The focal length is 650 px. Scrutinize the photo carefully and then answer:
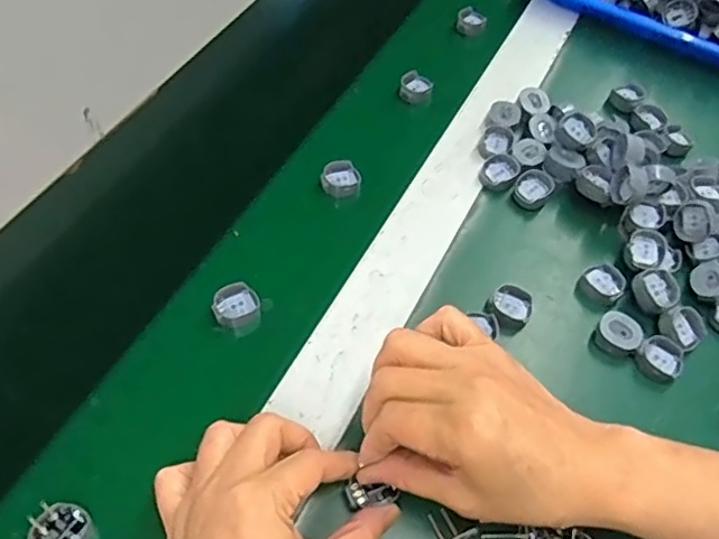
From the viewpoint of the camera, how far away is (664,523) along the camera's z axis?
0.31 meters

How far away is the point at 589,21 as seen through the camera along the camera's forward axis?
599mm

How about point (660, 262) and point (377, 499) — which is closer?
point (377, 499)

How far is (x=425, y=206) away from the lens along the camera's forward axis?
0.48 m

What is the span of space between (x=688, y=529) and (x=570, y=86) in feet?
1.29

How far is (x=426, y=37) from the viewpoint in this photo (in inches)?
24.28

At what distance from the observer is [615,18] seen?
1.926 ft

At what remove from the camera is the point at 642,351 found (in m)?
0.41

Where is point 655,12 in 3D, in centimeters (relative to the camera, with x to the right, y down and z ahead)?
(27.5, -23.9, 59.4)

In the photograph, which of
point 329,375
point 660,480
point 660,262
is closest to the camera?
point 660,480

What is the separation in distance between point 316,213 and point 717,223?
29.8cm

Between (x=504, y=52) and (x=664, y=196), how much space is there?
0.20m

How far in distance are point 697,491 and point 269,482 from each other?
201mm

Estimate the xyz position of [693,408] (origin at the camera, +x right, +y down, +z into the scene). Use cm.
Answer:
(21.7, 9.0, 41.7)

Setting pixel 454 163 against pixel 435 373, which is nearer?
pixel 435 373

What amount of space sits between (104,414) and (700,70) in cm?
55.9

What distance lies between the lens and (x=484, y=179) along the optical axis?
490 millimetres

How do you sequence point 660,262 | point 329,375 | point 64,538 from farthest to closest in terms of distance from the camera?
point 660,262 → point 329,375 → point 64,538

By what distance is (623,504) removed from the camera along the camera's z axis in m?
0.30

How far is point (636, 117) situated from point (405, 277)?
0.26 meters

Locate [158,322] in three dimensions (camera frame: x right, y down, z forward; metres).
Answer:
(-0.131, 0.034, 0.434)

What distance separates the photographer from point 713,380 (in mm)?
426
